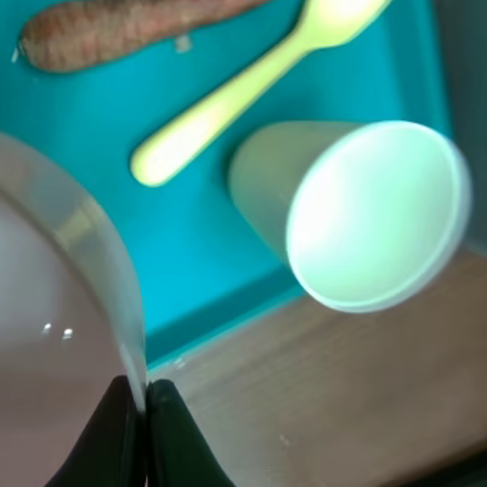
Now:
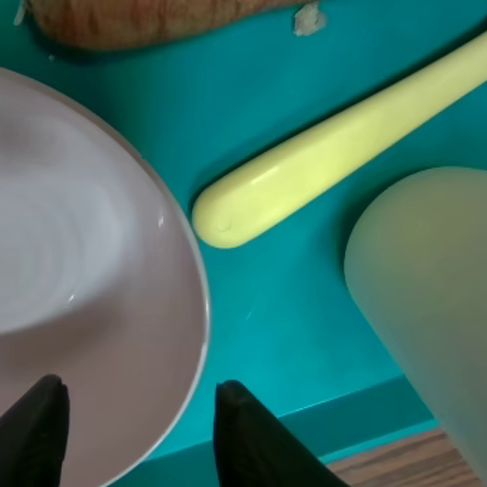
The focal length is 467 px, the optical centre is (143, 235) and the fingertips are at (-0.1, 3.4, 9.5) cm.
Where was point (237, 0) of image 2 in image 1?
[138, 39]
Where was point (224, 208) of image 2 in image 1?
[148, 160]
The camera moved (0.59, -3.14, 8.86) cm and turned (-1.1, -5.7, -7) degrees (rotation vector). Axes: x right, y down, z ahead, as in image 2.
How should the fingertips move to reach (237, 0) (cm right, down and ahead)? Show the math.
Same point in image 1: (138, 39)
Lens distortion: small
With the camera's turn undone = (138, 39) rotated by (1.1, 5.7, 7) degrees = (210, 31)
Disparity in y = 31 - 0 = 31 px
Pixels from centre = 31 - 235 = -204 px
Depth = (focal length · move down - pixels from centre · move ahead) / disparity = (467 · (-3.14) - (-204) · 8.86) / 31 = (-1466.38 - (-1807.44)) / 31 = 341.06 / 31 = 11.0 cm
Right of the camera = (x - centre x) · depth / focal length = (237 - 143) · 11.0 / 467 = 2.2 cm
Down from the camera = (y - centre y) · depth / focal length = (0 - 235) · 11.0 / 467 = -5.5 cm
Offset = (right, down, depth) - fingertips = (2.2, -5.5, 11.0) - (-0.1, 3.4, 9.5) = (2.3, -8.9, 1.5) cm
Between the fingers? no
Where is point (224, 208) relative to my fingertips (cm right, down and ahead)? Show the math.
Same point in image 1: (148, 160)
Lens distortion: small
With the camera's turn undone = (148, 160) rotated by (1.1, 5.7, 7) degrees = (204, 154)
Disparity in y = 154 - 208 = -54 px
Pixels from centre = 154 - 235 = -81 px
Depth = (focal length · move down - pixels from centre · move ahead) / disparity = (467 · (-3.14) - (-81) · 8.86) / (-54) = (-1466.38 - (-717.66)) / (-54) = -748.72 / (-54) = 13.9 cm
Right of the camera = (x - centre x) · depth / focal length = (224 - 143) · 13.9 / 467 = 2.4 cm
Down from the camera = (y - centre y) · depth / focal length = (208 - 235) · 13.9 / 467 = -0.8 cm
Offset = (right, down, depth) - fingertips = (2.4, -0.8, 13.9) - (-0.1, 3.4, 9.5) = (2.5, -4.2, 4.4) cm
Between the fingers? no
